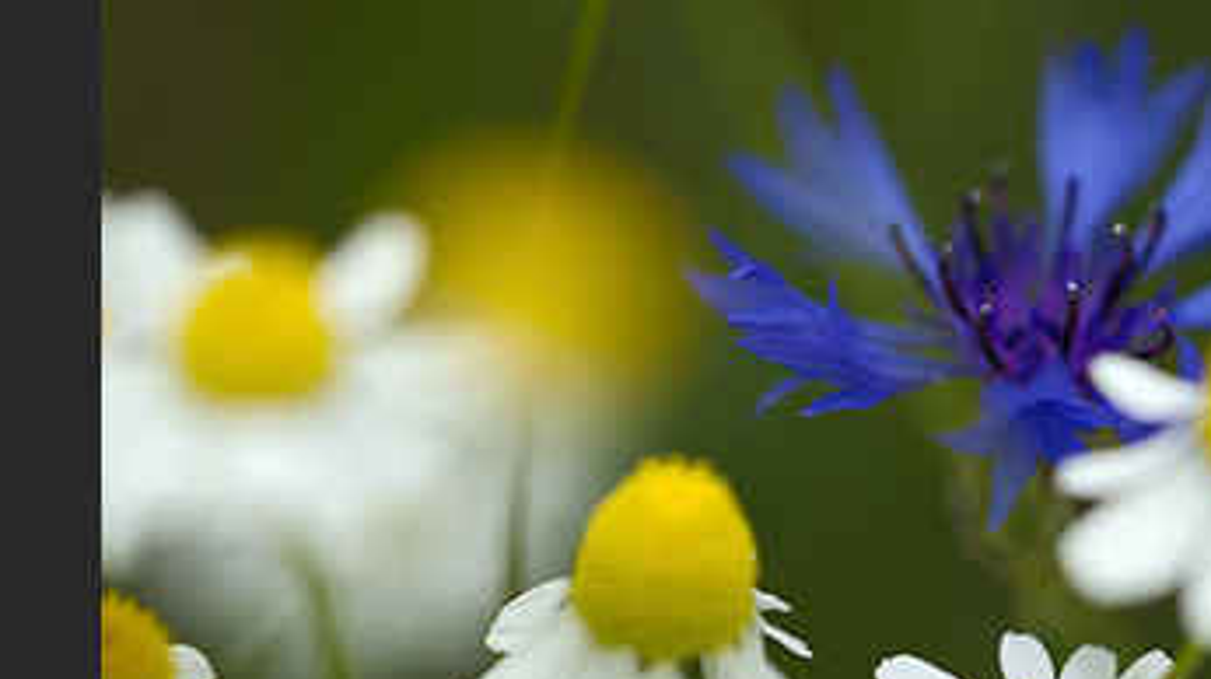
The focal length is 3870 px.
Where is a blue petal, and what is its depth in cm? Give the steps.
Position in the image: (820, 337)
Opposite edges: (691, 278), (964, 372)
Apparent span = √((964 - 691)² + (372 - 278)²) = 289 px
True span ≈ 1.4 cm
Distance = focal length × true span / apparent span = 3870 × 1.4 / 289 = 18.7 cm
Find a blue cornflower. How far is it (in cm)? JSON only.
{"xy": [1051, 257], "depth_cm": 22.5}
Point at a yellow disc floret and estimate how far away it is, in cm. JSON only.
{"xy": [666, 565], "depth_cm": 17.2}
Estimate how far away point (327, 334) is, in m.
0.212
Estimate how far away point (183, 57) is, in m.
0.283
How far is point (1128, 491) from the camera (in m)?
0.157
